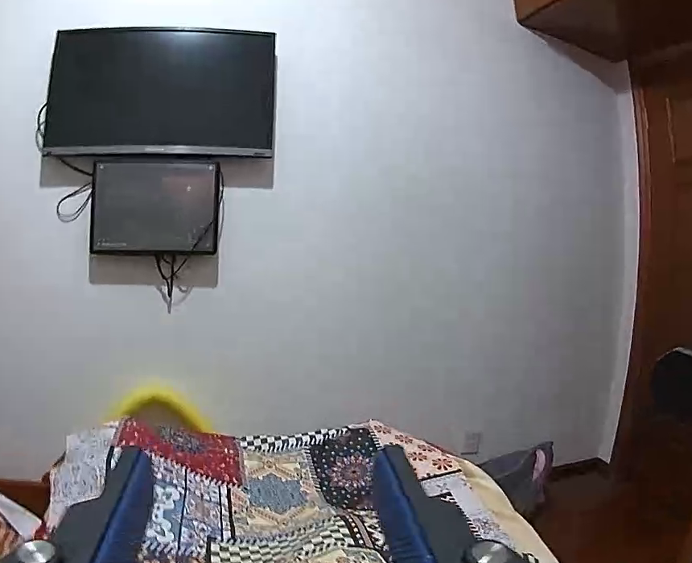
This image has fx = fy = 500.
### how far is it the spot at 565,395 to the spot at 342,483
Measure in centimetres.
Approximately 156.5 cm

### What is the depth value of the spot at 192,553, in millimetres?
Approximately 597 mm

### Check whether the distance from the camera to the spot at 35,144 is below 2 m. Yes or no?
Yes

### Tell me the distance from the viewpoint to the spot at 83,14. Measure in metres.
Approximately 1.341 m

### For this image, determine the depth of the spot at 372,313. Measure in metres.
Approximately 1.722 m

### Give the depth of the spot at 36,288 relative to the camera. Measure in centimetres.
Approximately 134.9 cm

